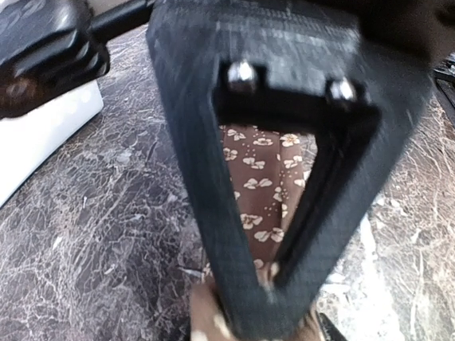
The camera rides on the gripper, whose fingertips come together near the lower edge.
> fingertips to the brown floral cloth near (264, 160), forward component along the gripper's pointing direction only? Measure in centimeters.
approximately 8.2 centimeters
> Operator here: in the gripper camera, should I jog up or down to aim at the brown floral cloth near (264, 160)?
up
> Is the brown floral cloth near (264, 160) left or right of the gripper, and by how much? Measure in centimeters.
right: 0.7 centimeters
